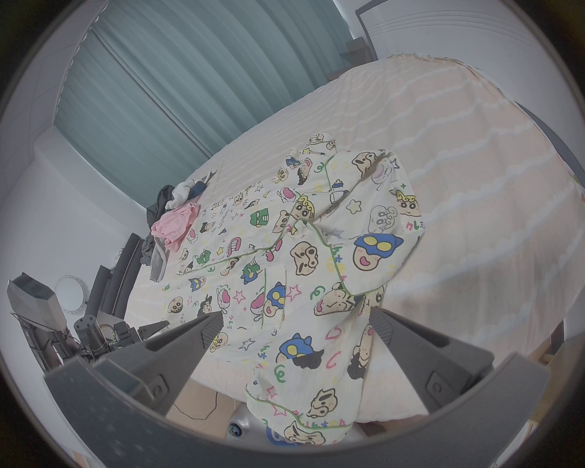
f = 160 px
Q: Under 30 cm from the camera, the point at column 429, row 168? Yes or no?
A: Yes.
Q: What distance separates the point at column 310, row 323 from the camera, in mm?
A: It's roughly 164 mm from the lens.
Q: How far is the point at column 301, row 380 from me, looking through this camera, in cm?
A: About 14.5 cm from the camera.
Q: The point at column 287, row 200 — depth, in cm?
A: 32.3 cm or so.
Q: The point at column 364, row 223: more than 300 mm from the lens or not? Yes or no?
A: No.
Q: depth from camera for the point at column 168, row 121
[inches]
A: It's about 43.1 in away.
